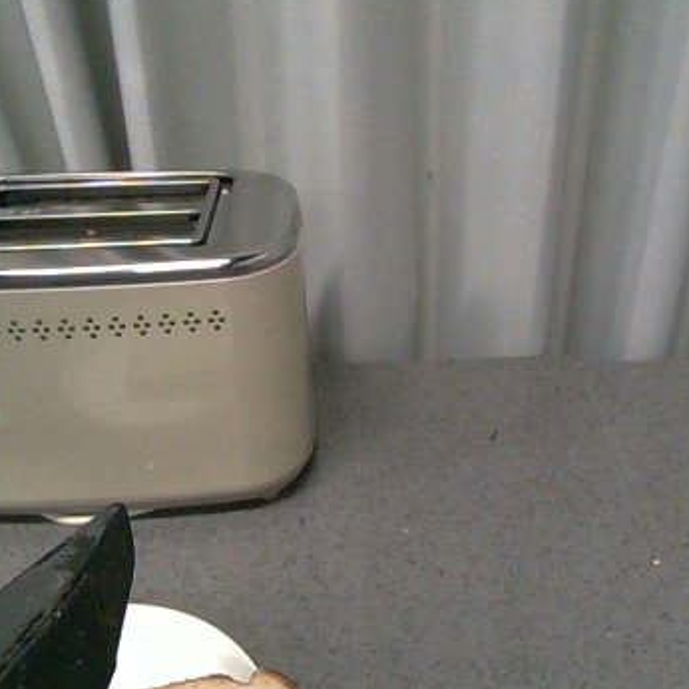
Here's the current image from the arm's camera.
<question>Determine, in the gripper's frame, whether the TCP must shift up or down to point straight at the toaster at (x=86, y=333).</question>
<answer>down</answer>
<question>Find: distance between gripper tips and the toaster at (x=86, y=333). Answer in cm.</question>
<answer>~37.1 cm</answer>
